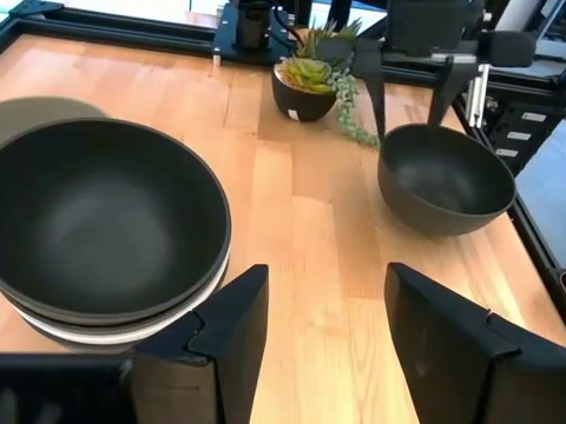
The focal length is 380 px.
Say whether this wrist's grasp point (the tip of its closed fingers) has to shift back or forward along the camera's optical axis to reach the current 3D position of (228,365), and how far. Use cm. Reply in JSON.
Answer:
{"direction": "back", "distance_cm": 4.5}

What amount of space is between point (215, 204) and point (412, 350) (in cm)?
21.1

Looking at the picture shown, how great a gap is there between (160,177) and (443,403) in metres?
0.268

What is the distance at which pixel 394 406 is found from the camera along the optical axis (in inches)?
12.17

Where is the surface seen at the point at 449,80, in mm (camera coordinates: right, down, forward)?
(151, -119, 342)

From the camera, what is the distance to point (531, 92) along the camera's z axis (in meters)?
0.692

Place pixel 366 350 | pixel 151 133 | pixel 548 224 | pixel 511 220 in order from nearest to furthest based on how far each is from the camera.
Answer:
pixel 151 133 → pixel 366 350 → pixel 511 220 → pixel 548 224

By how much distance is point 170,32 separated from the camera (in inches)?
26.51

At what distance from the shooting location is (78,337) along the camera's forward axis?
213 mm

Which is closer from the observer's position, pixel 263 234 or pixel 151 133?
pixel 151 133

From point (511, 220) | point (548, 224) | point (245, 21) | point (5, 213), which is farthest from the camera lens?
point (548, 224)

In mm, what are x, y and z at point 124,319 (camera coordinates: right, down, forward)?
(-86, 58, 207)

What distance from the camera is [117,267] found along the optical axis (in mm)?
277

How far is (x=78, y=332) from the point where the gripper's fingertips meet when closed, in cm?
16.7

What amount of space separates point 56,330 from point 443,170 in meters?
0.435

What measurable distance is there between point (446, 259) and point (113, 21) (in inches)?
25.77

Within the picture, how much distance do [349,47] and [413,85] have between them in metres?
0.397

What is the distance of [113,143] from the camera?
28.3 centimetres

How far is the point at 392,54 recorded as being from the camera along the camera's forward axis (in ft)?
1.147

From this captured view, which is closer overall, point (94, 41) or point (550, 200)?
point (94, 41)

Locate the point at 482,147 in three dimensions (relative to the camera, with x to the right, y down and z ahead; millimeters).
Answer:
(234, -75, 440)

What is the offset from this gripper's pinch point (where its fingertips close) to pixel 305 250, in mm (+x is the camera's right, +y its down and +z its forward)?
(12, 21, 295)

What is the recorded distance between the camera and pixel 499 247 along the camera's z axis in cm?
44.9

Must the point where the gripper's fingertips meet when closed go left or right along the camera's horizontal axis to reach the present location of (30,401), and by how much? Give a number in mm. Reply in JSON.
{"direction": "left", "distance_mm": 36}

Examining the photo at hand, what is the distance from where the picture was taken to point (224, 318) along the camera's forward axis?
0.071 metres

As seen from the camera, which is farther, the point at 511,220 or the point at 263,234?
the point at 511,220

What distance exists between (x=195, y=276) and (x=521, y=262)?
38.1 cm
